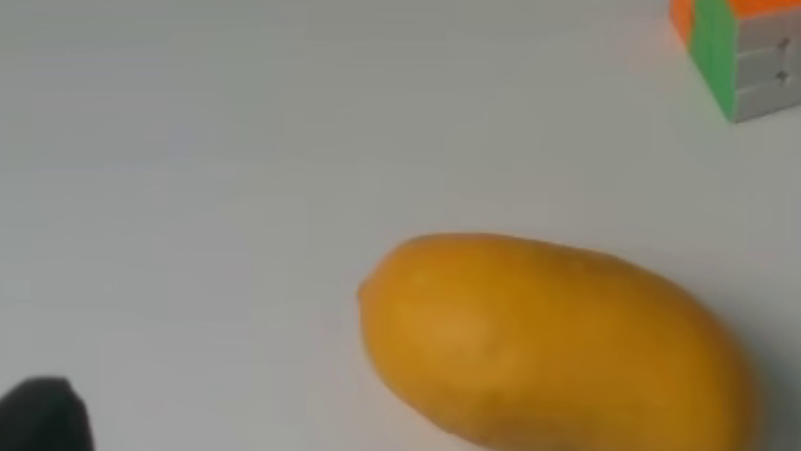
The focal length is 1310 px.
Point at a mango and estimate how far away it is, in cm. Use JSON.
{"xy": [534, 348], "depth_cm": 36.6}
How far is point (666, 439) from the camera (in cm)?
36.7
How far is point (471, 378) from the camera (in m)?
0.372
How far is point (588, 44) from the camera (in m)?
0.509
